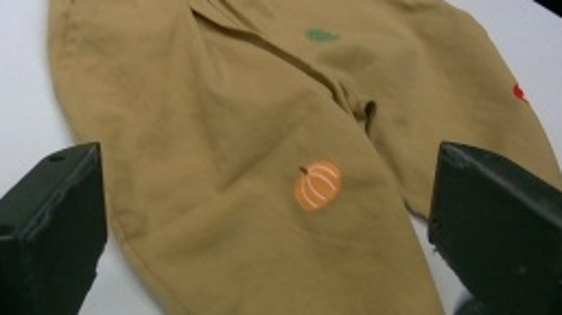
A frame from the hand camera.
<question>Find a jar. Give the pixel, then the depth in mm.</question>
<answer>There isn't a jar in this view.</answer>
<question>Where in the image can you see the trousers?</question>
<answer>x=261, y=127</answer>
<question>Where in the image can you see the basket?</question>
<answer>I can't spot any basket.</answer>
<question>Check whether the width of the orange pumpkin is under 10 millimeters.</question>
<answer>no</answer>
